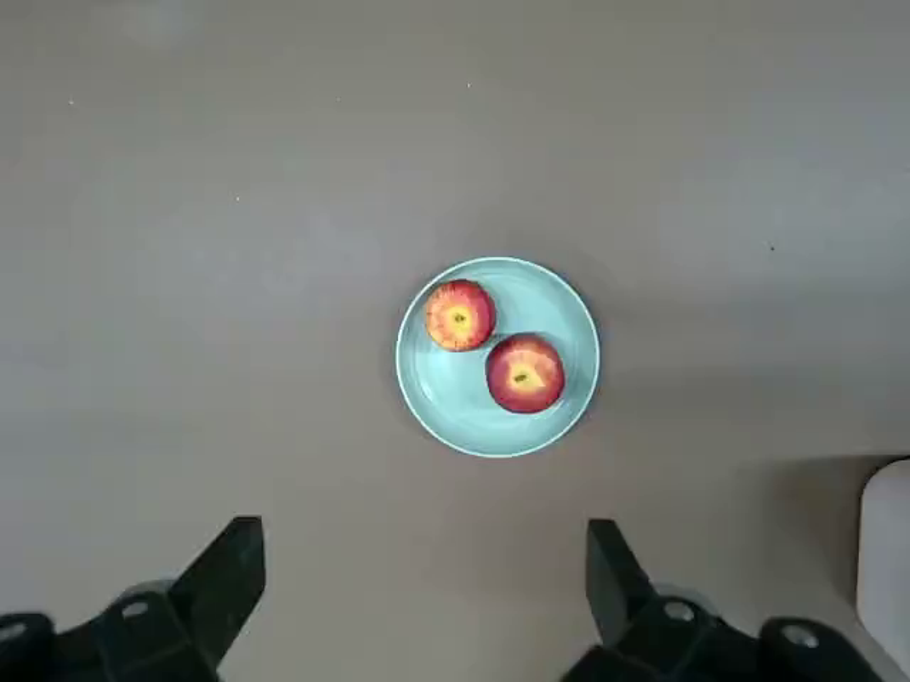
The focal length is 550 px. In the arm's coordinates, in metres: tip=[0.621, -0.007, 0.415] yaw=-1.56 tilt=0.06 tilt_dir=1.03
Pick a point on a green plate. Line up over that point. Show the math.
Green plate: at (498, 436)
Spot straight below the gripper: (476, 360)
Error right in the image ≈ 0.022 m
Error up in the image ≈ -0.077 m
Image right, in the arm's axes = (cos(yaw), sin(yaw)) = (cos(-1.56), sin(-1.56)) = (0.011, -1.000)
Image up, in the arm's axes = (-sin(yaw), cos(yaw)) = (1.000, 0.011)
Move = error right · image right + error up · image up = 0.022 · (0.011, -1.000) + (-0.077) · (1.000, 0.011) = (-0.077, -0.023) m
Goal = tip + move = (0.621, -0.007) + (-0.077, -0.023) = (0.544, -0.030) m
Length of the move = √((-0.077)² + (-0.023)²) = 0.080 m
Lined up before moving (within 0.02 m)? 0.080 ≥ 0.02, so no
